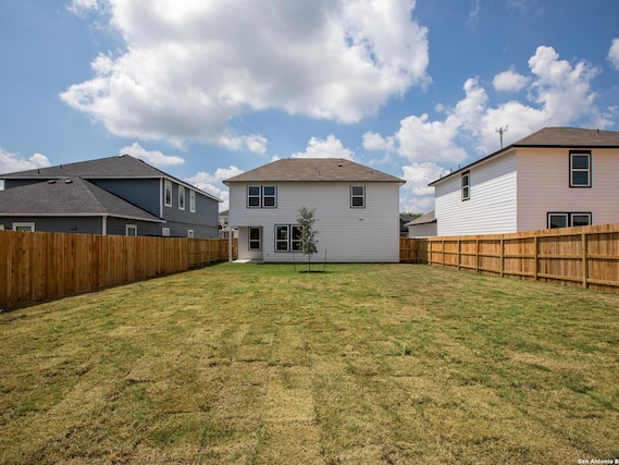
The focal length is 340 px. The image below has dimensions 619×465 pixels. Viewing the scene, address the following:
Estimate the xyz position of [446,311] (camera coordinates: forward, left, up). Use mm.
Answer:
(6982, -2893, -1672)

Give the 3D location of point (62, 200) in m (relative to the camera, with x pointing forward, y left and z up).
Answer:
(19.15, 13.55, 1.73)

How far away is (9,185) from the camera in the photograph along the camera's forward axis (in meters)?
23.3

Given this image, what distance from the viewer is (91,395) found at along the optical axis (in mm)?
3477

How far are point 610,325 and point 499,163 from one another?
1298cm

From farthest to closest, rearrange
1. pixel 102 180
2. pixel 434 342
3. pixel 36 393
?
pixel 102 180 > pixel 434 342 > pixel 36 393

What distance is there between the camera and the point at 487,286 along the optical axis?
34.6ft

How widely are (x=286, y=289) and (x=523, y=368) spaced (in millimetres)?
7370

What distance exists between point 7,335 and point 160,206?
721 inches

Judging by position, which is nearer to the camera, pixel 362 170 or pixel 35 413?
pixel 35 413

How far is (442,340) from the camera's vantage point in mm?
5067

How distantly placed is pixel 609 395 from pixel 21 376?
6.30 meters

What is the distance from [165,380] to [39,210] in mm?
19331

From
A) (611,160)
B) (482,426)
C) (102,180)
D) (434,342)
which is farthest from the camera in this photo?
(102,180)

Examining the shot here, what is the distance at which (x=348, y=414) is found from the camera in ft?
9.86

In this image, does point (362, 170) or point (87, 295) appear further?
point (362, 170)

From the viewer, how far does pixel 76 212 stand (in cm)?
1808

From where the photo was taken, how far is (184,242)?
19247mm

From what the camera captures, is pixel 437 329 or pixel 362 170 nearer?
pixel 437 329

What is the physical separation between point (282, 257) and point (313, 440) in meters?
20.3

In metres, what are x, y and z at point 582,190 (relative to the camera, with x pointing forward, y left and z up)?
(15.18, -12.73, 1.97)

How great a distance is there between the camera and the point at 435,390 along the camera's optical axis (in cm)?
343

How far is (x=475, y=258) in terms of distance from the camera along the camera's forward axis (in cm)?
1564
